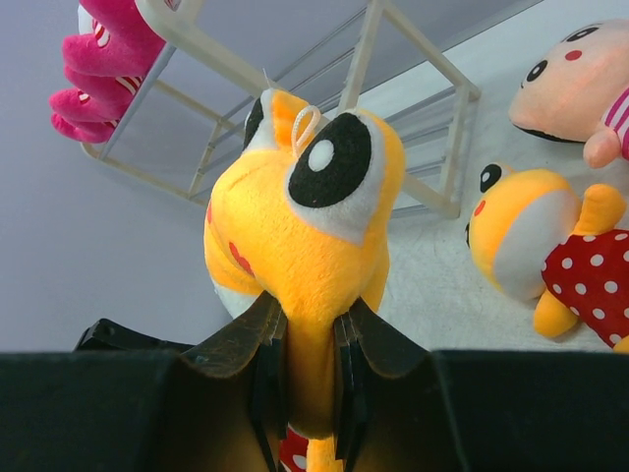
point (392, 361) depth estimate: 7.1 centimetres.
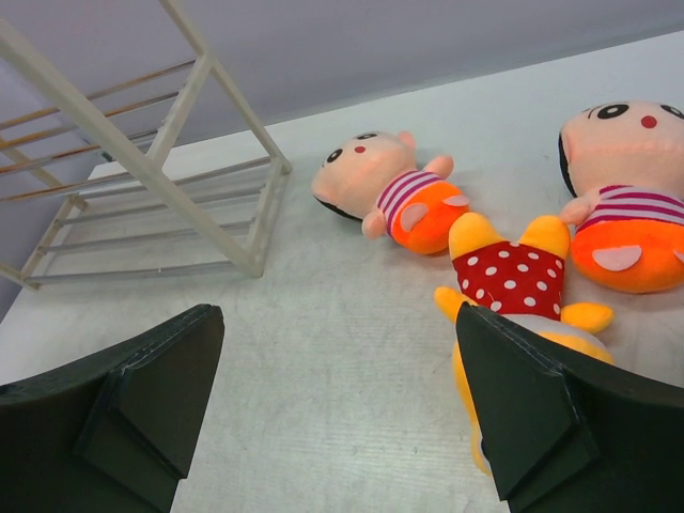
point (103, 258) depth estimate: 66.9 centimetres.
